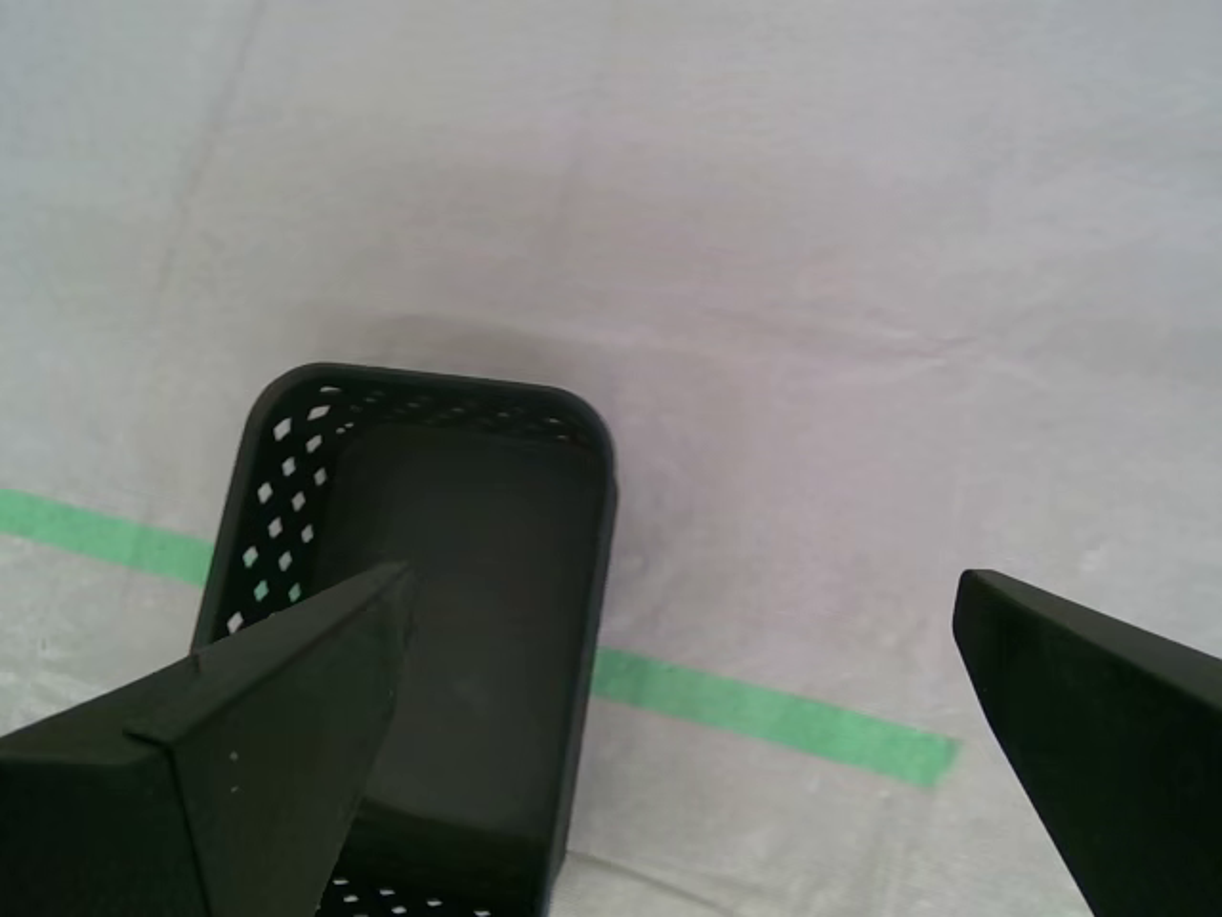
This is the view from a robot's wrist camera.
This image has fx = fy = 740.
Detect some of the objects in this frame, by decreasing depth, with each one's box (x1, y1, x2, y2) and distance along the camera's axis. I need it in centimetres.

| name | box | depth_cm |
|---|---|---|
| black plastic basket | [195, 365, 615, 917] | 30.4 |
| green tape strip | [0, 489, 959, 787] | 27.7 |

